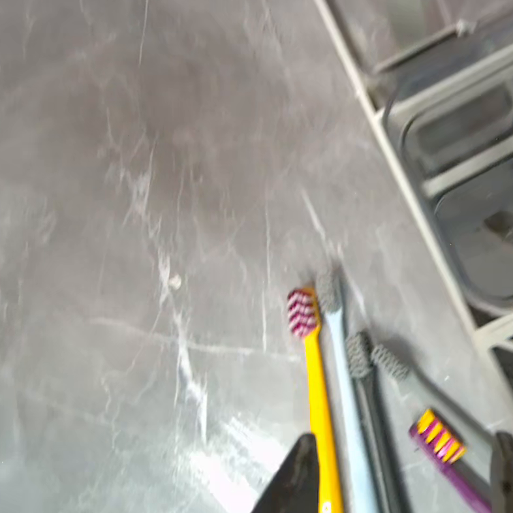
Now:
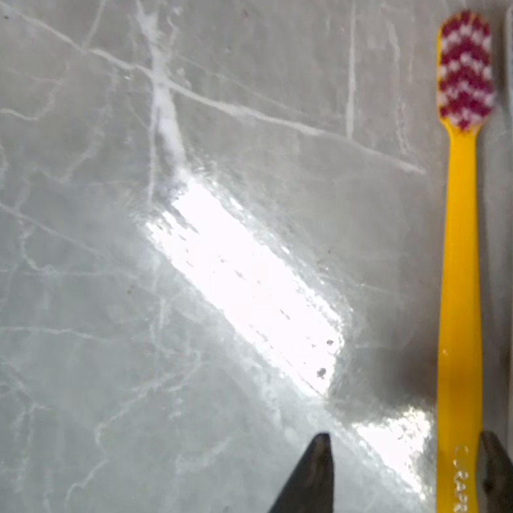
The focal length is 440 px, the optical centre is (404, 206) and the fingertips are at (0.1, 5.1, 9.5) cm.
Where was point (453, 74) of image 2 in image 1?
[294, 314]
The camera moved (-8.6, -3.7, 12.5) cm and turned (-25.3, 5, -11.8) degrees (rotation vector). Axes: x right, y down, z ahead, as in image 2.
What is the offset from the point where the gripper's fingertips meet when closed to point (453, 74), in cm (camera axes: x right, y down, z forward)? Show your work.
In image 1: (294, 314)
Lens distortion: small
With the camera's turn undone = (294, 314) rotated by (25.3, -5, 11.8) degrees = (252, 88)
Shift in x = 252 - 453 = -201 px
Pixels from centre = 252 - 404 = -152 px
Depth = (focal length · move right - pixels from centre · move ahead) / shift = (440 · (-8.6) - (-152) · 12.5) / (-201) = (-3784 - (-1900)) / (-201) = -1884 / (-201) = 9.4 cm
Right of the camera ≈ 1.0 cm
Down from the camera ≈ -2.6 cm
Offset = (right, down, depth) - fingertips = (1.0, -2.6, 9.4) - (0.1, 5.1, 9.5) = (0.9, -7.7, -0.1) cm
If I closed now, would that point be between the fingertips? no
